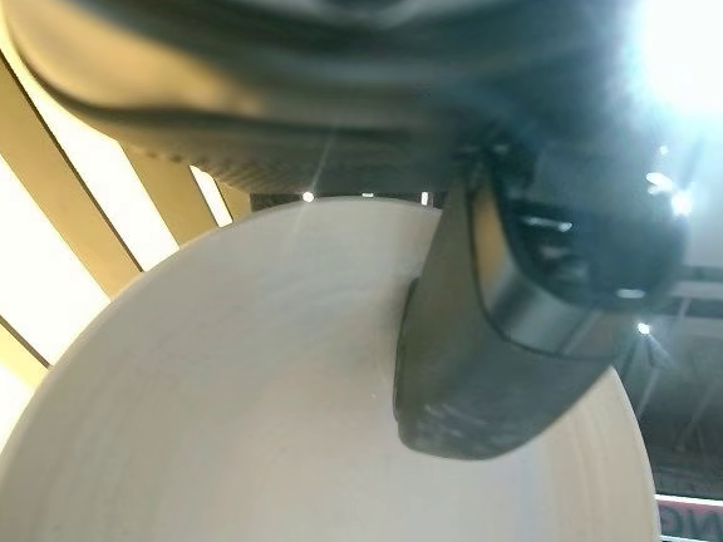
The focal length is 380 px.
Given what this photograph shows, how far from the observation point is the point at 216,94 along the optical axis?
6.6cm

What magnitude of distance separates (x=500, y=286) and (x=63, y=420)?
0.272 ft

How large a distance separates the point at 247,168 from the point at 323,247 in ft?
0.074

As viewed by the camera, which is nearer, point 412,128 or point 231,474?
point 412,128

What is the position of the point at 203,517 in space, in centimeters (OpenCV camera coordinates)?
(-3.7, 5.8, 8.9)

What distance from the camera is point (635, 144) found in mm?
70

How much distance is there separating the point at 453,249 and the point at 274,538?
0.086 meters

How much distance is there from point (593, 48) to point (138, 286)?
0.090 metres

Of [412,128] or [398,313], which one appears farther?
[398,313]

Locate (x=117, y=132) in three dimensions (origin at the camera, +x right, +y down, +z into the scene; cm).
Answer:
(-4.6, -2.6, 7.8)

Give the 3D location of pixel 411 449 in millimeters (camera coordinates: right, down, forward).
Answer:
(14, 49, 101)

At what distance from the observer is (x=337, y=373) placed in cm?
10.2

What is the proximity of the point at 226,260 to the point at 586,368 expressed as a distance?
73mm

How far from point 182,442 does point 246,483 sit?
0.77 inches

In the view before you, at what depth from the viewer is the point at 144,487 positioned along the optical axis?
0.272ft

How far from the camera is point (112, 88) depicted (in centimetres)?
7.3

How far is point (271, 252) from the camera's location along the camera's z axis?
0.088 m

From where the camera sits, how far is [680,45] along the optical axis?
0.276ft

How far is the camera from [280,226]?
86mm

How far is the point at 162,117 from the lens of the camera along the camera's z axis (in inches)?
2.76

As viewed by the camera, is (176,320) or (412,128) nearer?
(412,128)
